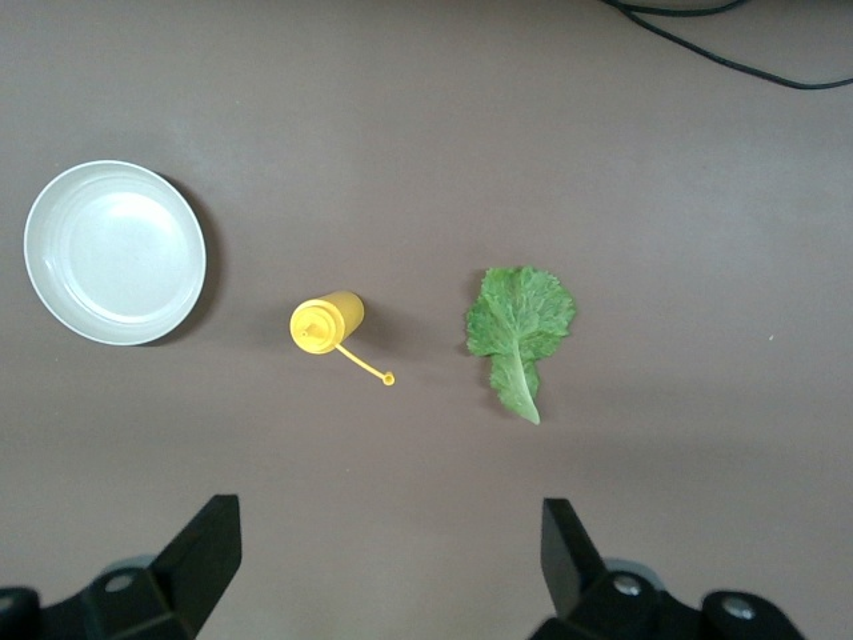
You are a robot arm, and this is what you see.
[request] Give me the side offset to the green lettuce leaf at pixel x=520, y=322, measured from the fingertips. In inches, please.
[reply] 4 inches to the right.
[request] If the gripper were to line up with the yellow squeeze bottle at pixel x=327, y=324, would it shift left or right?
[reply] Left.
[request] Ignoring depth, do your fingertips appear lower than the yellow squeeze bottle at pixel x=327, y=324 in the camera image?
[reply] Yes.
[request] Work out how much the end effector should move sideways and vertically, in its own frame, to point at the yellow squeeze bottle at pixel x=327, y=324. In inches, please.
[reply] 3 inches to the left and 1 inch up.
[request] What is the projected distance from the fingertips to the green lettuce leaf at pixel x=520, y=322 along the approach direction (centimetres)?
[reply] 40 centimetres.
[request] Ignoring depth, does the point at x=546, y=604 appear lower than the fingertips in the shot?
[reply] Yes.
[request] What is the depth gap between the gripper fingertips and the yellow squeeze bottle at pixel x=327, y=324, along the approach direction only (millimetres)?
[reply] 277 millimetres.
